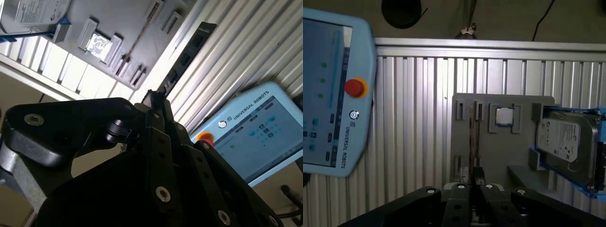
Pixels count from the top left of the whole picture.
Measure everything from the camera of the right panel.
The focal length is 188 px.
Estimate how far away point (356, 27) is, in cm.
32.8
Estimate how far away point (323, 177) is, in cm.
37.9
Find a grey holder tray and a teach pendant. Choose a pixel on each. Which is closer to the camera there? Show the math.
Grey holder tray: at (492, 156), depth ~ 37.9 cm
Teach pendant: at (331, 94), depth ~ 33.7 cm
Depths: 33.7 < 37.9
Closer to the camera: teach pendant
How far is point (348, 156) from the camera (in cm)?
34.4
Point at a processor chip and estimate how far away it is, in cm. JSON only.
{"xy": [504, 115], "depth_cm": 36.1}
